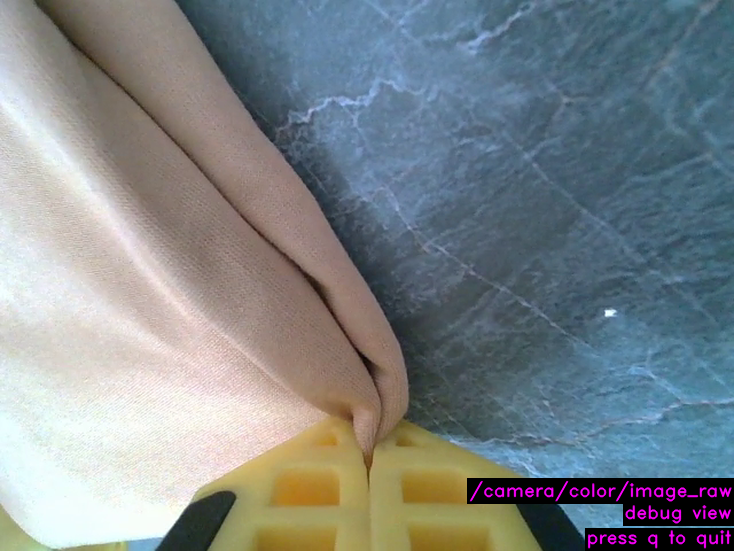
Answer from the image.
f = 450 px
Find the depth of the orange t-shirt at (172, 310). Seen from the camera, the orange t-shirt at (172, 310) lies at a depth of 8.9 centimeters.
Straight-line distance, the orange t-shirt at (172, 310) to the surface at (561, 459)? Straight-line distance, the orange t-shirt at (172, 310) to the surface at (561, 459): 8.1 centimeters.
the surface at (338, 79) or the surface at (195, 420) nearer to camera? Of the surface at (338, 79) and the surface at (195, 420), the lower depth value goes to the surface at (338, 79).
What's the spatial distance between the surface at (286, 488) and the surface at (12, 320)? distance from the surface at (286, 488) to the surface at (12, 320) is roughly 9.2 centimeters
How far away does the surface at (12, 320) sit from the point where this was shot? From where the picture was taken, the surface at (12, 320) is about 11.3 centimeters away.
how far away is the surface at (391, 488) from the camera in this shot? The picture puts the surface at (391, 488) at a depth of 6.4 centimeters.
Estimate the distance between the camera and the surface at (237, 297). The surface at (237, 297) is at a depth of 7.4 centimeters.
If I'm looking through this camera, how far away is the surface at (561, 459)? The distance from the camera to the surface at (561, 459) is 8.4 centimeters.
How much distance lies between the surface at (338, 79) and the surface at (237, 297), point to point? The surface at (338, 79) and the surface at (237, 297) sit about 3.8 centimeters from each other.
